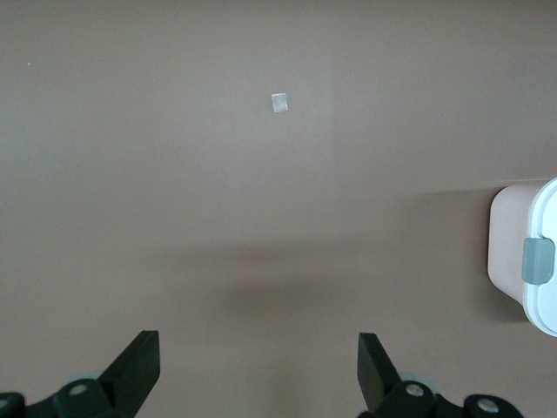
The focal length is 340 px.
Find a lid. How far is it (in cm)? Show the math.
Pixel: (538, 261)
Edge pixels: (539, 190), (539, 328)
Span in pixels = 328 - 190 = 138 px
Actual span ~ 19.7 cm
Depth = focal length * actual span / span in pixels = 340 * 19.7 / 138 = 48.5 cm
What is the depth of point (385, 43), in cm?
52.1
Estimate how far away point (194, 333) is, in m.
0.603
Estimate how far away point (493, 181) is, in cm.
55.7
